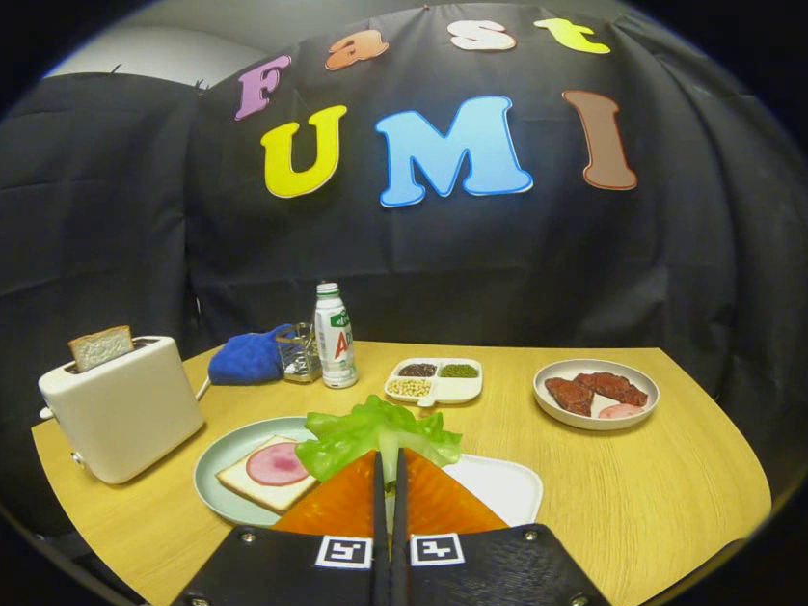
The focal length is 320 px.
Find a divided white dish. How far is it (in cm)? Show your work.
Pixel: (435, 380)
Opposite edges: (386, 382), (483, 382)
Span in pixels = 483 - 386 = 97 px
Actual span ≈ 16.8 cm
Distance = focal length × actual span / span in pixels = 320 × 16.8 / 97 = 55.4 cm
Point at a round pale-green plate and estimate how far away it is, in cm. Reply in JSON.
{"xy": [220, 457], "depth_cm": 32.3}
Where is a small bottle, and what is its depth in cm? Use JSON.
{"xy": [335, 336], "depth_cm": 53.0}
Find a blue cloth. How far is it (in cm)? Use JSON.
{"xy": [249, 357], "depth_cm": 59.1}
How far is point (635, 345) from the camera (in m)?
0.591
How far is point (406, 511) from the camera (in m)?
0.090
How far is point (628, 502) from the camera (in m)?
0.201
